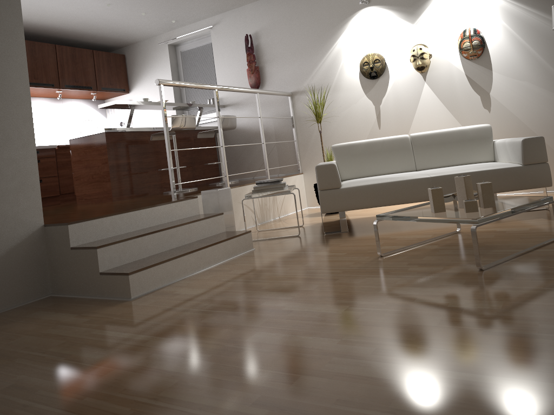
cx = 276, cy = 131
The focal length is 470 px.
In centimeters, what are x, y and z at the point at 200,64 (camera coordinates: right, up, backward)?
(-114, 101, -707)

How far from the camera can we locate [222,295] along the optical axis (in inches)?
97.5

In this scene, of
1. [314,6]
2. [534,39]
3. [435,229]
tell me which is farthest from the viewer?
[314,6]

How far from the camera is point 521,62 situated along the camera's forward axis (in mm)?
4711

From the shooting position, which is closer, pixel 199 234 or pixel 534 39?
pixel 199 234

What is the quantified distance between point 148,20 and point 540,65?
483cm

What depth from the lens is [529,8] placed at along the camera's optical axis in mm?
4665

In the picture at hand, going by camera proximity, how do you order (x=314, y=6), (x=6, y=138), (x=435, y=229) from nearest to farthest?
(x=6, y=138), (x=435, y=229), (x=314, y=6)

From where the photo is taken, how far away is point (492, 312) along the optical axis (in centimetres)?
176

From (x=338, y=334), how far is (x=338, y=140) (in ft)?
13.5

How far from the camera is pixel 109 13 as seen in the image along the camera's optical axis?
6.06 m

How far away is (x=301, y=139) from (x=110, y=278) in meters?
3.62

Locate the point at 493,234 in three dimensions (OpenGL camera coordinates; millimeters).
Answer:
(1407, -668, -3084)

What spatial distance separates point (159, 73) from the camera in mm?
7318

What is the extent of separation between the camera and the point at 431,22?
5.16m

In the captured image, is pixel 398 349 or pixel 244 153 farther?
pixel 244 153

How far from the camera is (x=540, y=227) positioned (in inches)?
122

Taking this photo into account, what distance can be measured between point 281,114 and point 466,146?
254 centimetres

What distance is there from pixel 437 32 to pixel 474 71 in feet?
1.89

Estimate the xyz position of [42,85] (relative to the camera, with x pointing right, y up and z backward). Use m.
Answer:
(-3.17, 0.63, -6.41)

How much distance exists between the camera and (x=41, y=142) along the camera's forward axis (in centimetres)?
694

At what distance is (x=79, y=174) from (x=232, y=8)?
9.71 ft
